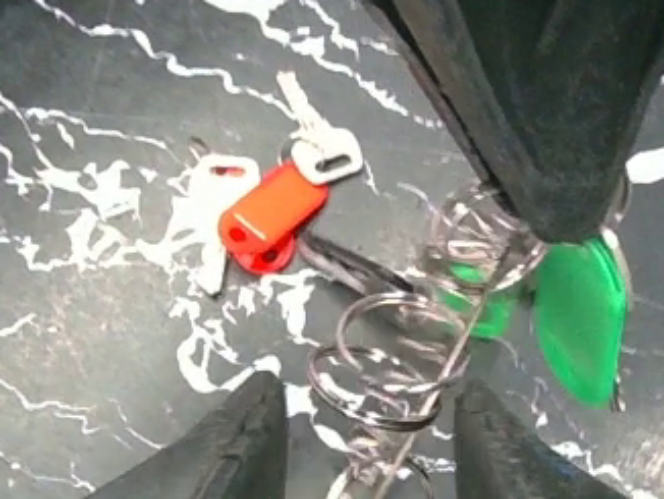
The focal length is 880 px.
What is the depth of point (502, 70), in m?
0.119
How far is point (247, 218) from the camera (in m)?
0.312
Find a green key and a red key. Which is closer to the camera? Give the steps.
Green key: at (579, 278), depth ≈ 15.2 cm
Red key: at (267, 216), depth ≈ 31.4 cm
Depths: 15.2 < 31.4
Answer: green key
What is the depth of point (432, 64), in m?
0.118
